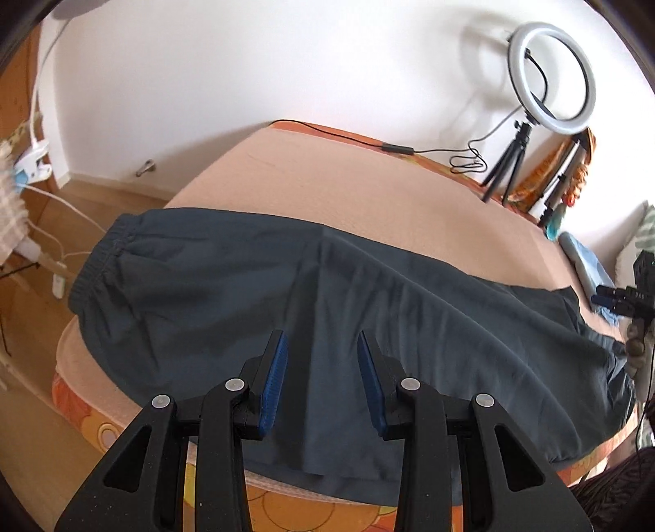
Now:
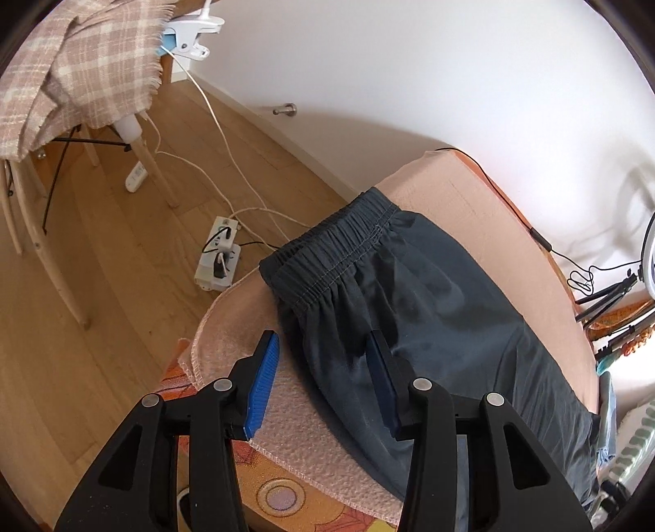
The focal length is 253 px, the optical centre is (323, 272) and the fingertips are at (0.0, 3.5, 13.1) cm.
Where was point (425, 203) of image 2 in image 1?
[205, 190]
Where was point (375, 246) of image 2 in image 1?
[116, 254]
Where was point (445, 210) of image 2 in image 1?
[230, 184]
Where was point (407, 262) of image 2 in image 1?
[142, 249]
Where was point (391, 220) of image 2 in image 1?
[130, 228]
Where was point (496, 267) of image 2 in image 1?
[296, 202]
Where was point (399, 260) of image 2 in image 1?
[132, 253]
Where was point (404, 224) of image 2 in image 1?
[138, 225]
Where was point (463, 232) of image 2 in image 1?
[250, 192]
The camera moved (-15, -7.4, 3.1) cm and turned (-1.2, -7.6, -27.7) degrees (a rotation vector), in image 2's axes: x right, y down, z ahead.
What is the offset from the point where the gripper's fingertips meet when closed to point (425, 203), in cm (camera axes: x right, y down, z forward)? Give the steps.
In image 1: (205, 190)
Lens distortion: too large to triangulate
Estimated depth: about 24.2 cm
Right of the camera: about 10.7 cm
Down from the camera: about -7.3 cm
Offset = (right, down, depth) - fingertips = (10.7, -7.3, 24.2) - (0.0, 3.5, 13.1) = (10.7, -10.8, 11.1) cm
Between the fingers? no
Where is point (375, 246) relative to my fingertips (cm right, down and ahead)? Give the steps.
In image 1: (116, 254)
Lens distortion: too large to triangulate
Estimated depth: about 13.9 cm
Right of the camera = (x - centre x) * depth / focal length = (375 - 323) * 13.9 / 253 = 2.9 cm
Down from the camera = (y - centre y) * depth / focal length = (246 - 272) * 13.9 / 253 = -1.4 cm
Offset = (right, down, depth) - fingertips = (2.9, -1.4, 13.9) - (0.0, 3.5, 13.1) = (2.9, -4.9, 0.8) cm
Between the fingers? no
